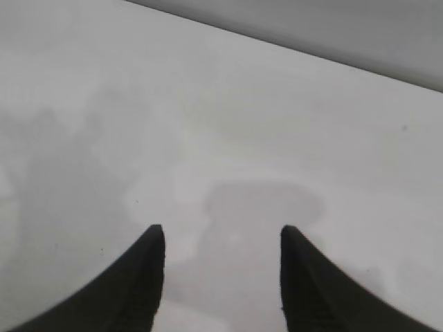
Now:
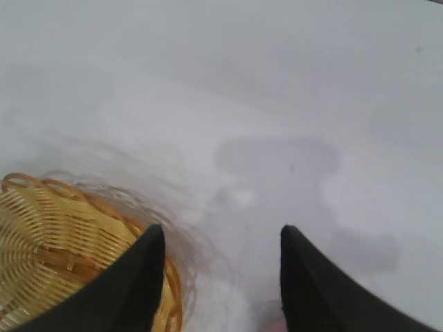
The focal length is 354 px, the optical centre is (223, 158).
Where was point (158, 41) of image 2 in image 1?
[163, 110]
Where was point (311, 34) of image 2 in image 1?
[306, 109]
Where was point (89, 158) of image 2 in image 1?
[90, 220]
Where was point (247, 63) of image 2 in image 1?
[247, 133]
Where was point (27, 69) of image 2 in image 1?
[35, 131]
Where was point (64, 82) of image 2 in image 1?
[71, 145]
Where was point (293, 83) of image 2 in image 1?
[290, 153]
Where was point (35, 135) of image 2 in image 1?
[38, 195]
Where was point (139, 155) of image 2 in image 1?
[140, 217]
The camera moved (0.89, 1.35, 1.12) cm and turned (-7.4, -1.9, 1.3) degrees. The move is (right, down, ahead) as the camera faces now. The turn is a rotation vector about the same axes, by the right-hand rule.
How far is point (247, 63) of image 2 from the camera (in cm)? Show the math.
Match in image 1: (247, 133)
Lens distortion: small
Corrected for the turn = (247, 133) rotated by (7.4, 1.9, -1.3) degrees = (258, 86)
Disparity in y = 86 - 63 = 23 px
Pixels from centre = 86 - 158 = -72 px
Depth = (focal length × move down - pixels from centre × move ahead) / disparity = (354 × 1.35 - (-72) × 1.12) / 23 = (477.9 - (-80.64)) / 23 = 558.54 / 23 = 24.3 cm
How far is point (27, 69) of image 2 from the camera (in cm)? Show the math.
Match in image 1: (35, 131)
Lens distortion: small
Corrected for the turn = (35, 131) rotated by (7.4, 1.9, -1.3) degrees = (46, 89)
Disparity in y = 89 - 69 = 20 px
Pixels from centre = 89 - 158 = -69 px
Depth = (focal length × move down - pixels from centre × move ahead) / disparity = (354 × 1.35 - (-69) × 1.12) / 20 = (477.9 - (-77.28)) / 20 = 555.18 / 20 = 27.8 cm
